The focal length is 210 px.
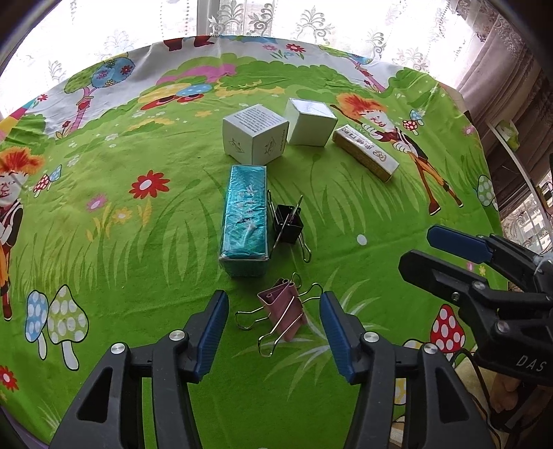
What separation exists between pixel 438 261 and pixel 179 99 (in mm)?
342

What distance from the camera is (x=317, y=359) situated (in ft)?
0.40

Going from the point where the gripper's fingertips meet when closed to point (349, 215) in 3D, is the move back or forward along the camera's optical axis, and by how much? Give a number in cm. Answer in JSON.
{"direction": "forward", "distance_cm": 4.2}

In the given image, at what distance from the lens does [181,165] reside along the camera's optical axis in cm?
17.6

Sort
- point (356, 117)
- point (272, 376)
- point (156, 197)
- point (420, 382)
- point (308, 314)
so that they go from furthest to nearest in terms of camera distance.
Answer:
1. point (356, 117)
2. point (156, 197)
3. point (308, 314)
4. point (272, 376)
5. point (420, 382)

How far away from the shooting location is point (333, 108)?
0.860 ft

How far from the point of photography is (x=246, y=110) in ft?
0.53

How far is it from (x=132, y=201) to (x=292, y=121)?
0.17m

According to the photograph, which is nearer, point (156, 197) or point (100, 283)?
point (100, 283)

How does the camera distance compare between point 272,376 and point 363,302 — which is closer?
point 272,376

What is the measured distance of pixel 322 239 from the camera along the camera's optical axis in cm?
16.0

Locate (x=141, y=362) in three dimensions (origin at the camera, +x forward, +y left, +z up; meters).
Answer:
(0.062, 0.052, -0.049)

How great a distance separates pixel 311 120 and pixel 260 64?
0.25 m

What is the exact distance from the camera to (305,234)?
0.16 metres

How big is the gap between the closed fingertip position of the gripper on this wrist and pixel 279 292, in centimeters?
0.6

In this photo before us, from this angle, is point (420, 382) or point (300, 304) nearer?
point (420, 382)

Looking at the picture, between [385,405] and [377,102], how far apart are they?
444 millimetres

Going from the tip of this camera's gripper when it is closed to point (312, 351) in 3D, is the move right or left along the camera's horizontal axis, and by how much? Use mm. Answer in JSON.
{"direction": "right", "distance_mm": 26}

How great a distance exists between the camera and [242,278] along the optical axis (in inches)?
5.46

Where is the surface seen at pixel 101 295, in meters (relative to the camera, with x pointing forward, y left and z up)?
(0.114, 0.125, -0.042)

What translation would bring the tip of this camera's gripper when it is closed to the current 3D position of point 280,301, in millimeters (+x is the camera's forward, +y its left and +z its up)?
(0, -5, -5)

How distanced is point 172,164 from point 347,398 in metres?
0.24

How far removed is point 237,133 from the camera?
155 mm

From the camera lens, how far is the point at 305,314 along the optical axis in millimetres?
133

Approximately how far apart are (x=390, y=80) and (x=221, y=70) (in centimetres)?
34.7

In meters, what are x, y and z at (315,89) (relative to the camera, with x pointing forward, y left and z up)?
(0.287, -0.071, 0.248)

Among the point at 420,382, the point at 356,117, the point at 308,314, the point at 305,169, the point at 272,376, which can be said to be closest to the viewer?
the point at 420,382
